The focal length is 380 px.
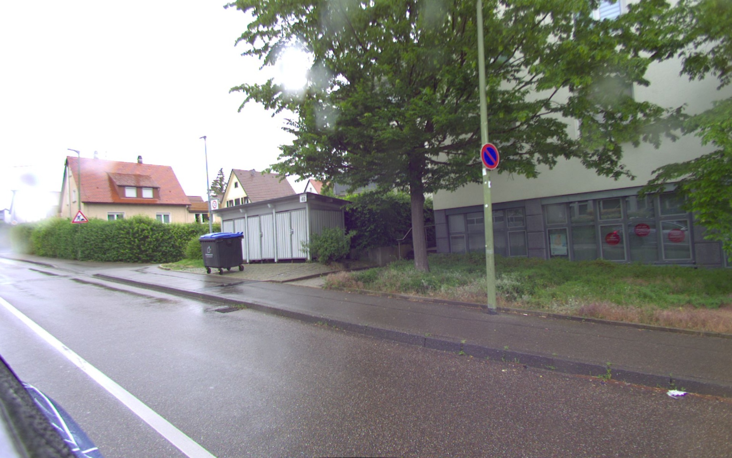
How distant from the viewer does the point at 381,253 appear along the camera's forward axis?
13428mm

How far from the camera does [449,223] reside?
13.3 m

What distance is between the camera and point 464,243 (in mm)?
13257

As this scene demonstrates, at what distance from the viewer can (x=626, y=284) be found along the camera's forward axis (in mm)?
6920

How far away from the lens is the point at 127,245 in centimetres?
2100

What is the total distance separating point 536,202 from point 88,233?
74.0 feet

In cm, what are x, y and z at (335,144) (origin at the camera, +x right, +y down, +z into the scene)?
(-57, -186, 871)

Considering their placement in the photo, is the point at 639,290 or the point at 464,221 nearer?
the point at 639,290

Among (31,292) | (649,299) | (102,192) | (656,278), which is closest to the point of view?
(649,299)

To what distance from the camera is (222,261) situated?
12195 mm

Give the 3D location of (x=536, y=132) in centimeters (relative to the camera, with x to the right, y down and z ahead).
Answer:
(350, -185, 758)

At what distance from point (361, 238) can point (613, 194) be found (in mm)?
7867

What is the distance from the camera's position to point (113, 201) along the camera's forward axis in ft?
128

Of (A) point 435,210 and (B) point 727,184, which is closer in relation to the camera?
(B) point 727,184

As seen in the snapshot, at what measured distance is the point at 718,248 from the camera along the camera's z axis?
889 cm

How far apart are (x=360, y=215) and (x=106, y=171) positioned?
39667 millimetres

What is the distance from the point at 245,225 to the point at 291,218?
2.65 m

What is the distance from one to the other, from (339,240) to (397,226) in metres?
3.11

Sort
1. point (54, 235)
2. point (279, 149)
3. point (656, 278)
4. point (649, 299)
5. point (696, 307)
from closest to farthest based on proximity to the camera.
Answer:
point (696, 307)
point (649, 299)
point (656, 278)
point (279, 149)
point (54, 235)

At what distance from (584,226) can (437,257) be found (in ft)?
14.0

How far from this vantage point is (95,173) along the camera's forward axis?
4051 cm

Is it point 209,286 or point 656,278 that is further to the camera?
point 209,286

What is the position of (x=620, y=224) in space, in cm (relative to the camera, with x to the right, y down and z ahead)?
(704, -8, 1031)
